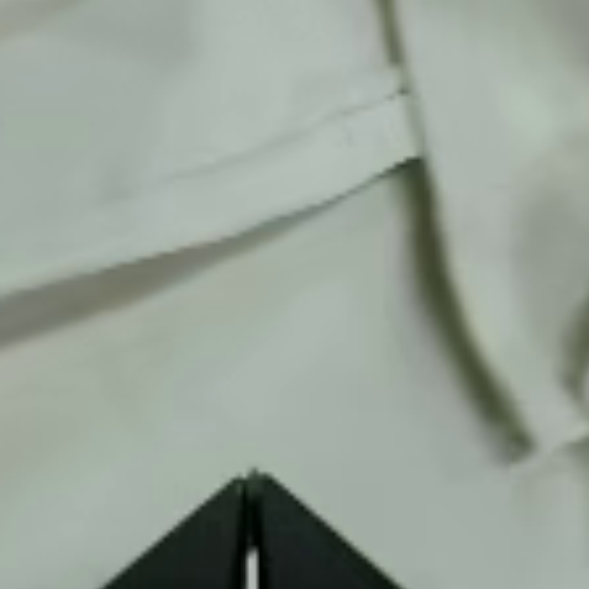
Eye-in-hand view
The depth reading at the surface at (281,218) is 298 mm.
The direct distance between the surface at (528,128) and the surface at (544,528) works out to 107 mm.
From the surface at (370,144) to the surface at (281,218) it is 27 mm.
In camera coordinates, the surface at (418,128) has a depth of 304 mm.
